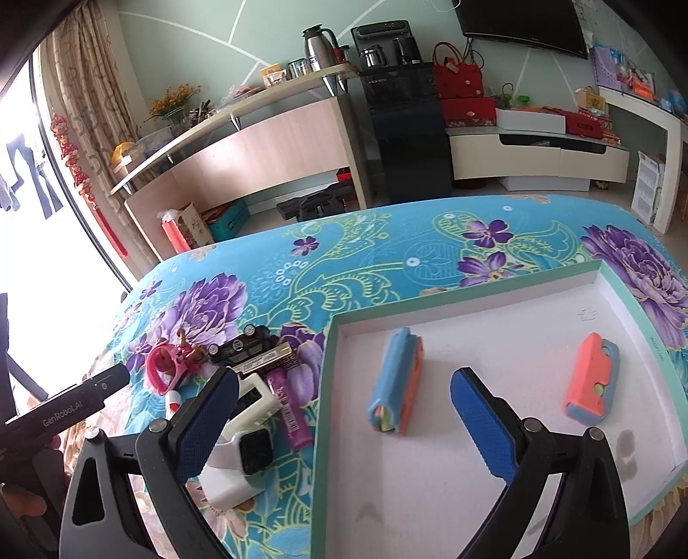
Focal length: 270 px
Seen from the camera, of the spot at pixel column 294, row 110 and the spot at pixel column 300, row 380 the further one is the spot at pixel column 294, row 110.
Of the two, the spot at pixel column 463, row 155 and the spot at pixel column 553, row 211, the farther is the spot at pixel column 463, row 155.
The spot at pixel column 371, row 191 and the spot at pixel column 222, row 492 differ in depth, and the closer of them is the spot at pixel column 222, row 492.
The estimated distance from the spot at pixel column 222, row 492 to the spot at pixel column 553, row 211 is 490 millimeters.
